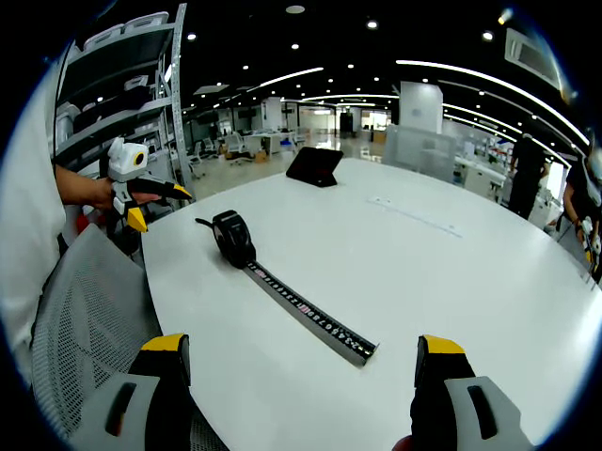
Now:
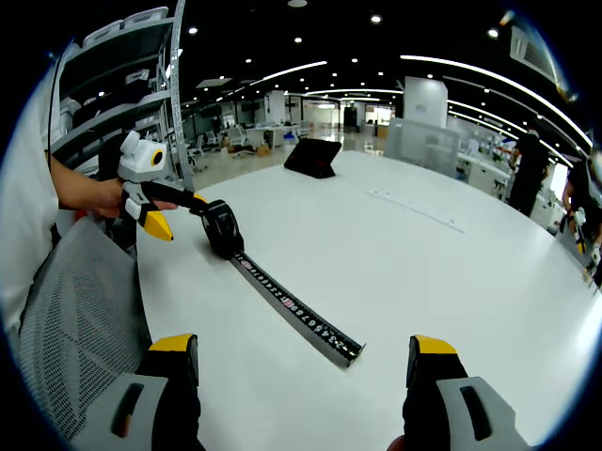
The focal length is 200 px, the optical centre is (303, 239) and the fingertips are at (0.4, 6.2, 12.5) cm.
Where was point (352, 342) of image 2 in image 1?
[367, 342]
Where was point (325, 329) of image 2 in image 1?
[341, 331]
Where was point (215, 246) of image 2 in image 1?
[227, 256]
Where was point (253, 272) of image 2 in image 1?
[268, 281]
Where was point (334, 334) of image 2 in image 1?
[350, 336]
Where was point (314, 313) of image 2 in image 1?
[330, 317]
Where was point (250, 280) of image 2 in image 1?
[265, 288]
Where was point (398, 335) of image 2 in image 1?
[407, 336]
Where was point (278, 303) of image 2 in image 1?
[295, 310]
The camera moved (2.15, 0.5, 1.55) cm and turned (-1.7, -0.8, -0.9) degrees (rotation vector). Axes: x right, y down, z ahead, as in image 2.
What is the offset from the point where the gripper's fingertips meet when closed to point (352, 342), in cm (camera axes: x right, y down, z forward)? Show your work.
Same point in image 1: (367, 342)
Lens distortion: too large to triangulate
Depth ≈ 18.1 cm
Right of the camera ≈ 5.0 cm
Down from the camera ≈ 10.6 cm
From the fingertips = (right, down, depth) − fingertips = (5.0, 10.6, 18.1) − (0.4, 6.2, 12.5) = (4.6, 4.4, 5.6) cm
Would the fingertips close on that exact spot? no
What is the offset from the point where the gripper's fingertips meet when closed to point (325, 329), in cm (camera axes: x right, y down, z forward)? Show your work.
Same point in image 1: (341, 331)
Lens distortion: too large to triangulate
Depth ≈ 19.8 cm
Right of the camera ≈ 2.4 cm
Down from the camera ≈ 9.7 cm
From the fingertips = (right, down, depth) − fingertips = (2.4, 9.7, 19.8) − (0.4, 6.2, 12.5) = (2.0, 3.5, 7.3) cm
Would the fingertips close on that exact spot? no
